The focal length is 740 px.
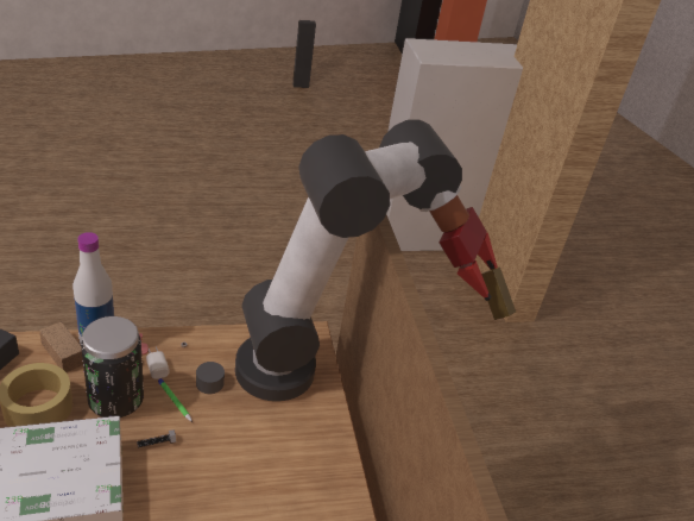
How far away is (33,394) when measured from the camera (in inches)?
46.64

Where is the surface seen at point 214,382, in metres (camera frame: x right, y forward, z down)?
(-0.217, 1.219, 0.200)

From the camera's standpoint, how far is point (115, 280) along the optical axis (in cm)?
242.4

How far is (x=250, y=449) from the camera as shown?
1159 millimetres

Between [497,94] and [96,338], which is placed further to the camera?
[497,94]

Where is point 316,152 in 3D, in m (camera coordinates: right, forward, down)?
(-0.044, 1.070, -0.155)

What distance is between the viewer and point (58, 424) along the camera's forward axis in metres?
1.075

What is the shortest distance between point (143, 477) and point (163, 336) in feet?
0.970

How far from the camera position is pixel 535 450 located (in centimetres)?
210.7

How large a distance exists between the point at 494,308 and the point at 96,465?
0.701m

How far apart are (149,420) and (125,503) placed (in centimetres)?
15.1

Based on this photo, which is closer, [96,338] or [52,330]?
[96,338]

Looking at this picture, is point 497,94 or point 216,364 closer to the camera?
point 216,364

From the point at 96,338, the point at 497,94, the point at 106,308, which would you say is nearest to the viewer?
the point at 96,338

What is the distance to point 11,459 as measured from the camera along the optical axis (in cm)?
101.9

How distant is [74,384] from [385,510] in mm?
541

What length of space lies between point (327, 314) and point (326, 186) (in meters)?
1.441

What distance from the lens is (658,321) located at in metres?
2.637

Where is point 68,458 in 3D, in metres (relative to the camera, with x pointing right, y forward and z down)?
(-0.388, 1.033, 0.275)

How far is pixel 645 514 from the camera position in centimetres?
198.7

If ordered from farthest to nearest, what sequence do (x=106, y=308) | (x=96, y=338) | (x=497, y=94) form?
(x=497, y=94) → (x=106, y=308) → (x=96, y=338)

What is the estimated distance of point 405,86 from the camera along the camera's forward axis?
7.988ft

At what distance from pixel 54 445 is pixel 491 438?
1.374m
